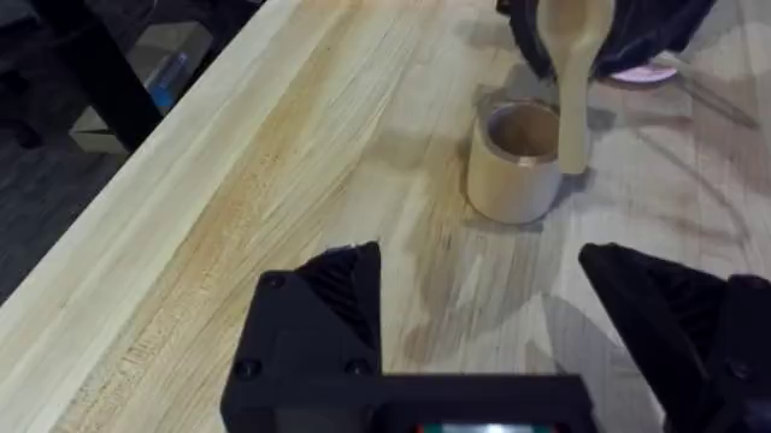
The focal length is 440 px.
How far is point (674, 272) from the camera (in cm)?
16.8
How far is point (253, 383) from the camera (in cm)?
11.6
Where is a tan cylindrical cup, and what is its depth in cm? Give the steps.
Position in the image: (515, 176)
Endpoints: (514, 101), (514, 223)
Size in the image = 223 - 101 = 122 px
Real size ≈ 7.6 cm
Distance from the camera = focal length * real size / size in the image = 440 * 7.6 / 122 = 27.4 cm
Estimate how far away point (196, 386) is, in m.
0.242
